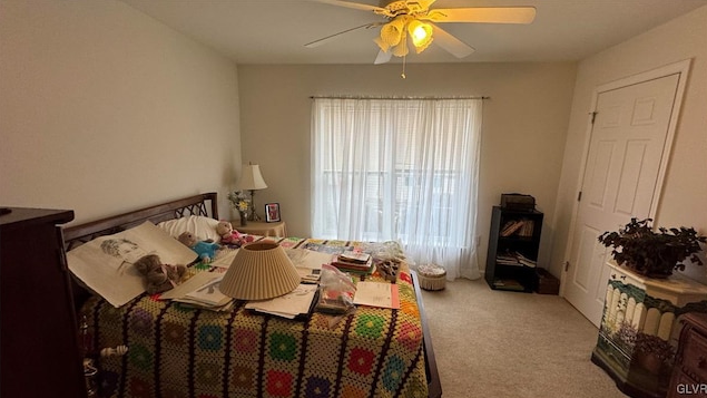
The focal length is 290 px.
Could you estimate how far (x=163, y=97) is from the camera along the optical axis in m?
2.33

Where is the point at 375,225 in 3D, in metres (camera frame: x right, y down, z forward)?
(0.28, 0.33, 3.56)

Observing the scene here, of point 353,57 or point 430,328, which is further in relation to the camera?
point 353,57

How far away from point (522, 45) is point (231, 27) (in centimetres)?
253

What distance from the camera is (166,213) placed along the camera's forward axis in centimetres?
237

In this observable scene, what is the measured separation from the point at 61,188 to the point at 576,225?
4135 millimetres

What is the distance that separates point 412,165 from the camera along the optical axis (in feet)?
11.2

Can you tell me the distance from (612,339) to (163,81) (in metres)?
3.85

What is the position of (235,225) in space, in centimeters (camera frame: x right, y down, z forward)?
(-132, 30, 323)

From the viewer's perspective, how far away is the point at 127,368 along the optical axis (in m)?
1.50

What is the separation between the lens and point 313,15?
2.06 metres

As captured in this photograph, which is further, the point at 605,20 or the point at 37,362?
the point at 605,20

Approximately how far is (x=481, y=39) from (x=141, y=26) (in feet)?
8.77

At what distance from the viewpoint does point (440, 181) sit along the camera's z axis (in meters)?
3.38

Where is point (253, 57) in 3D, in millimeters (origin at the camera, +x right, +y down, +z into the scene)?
(-1088, -1536, 3140)

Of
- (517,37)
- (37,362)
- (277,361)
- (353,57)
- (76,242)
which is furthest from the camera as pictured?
(353,57)

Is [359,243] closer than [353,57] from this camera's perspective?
Yes

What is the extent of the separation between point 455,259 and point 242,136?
3006 millimetres

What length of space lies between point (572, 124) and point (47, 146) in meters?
4.29

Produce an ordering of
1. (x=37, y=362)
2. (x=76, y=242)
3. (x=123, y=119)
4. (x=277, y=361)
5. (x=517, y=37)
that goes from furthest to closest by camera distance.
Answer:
(x=517, y=37), (x=123, y=119), (x=76, y=242), (x=277, y=361), (x=37, y=362)

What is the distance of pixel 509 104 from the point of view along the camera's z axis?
3.20m

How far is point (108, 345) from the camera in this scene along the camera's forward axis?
59.0 inches

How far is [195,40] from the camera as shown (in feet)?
8.74
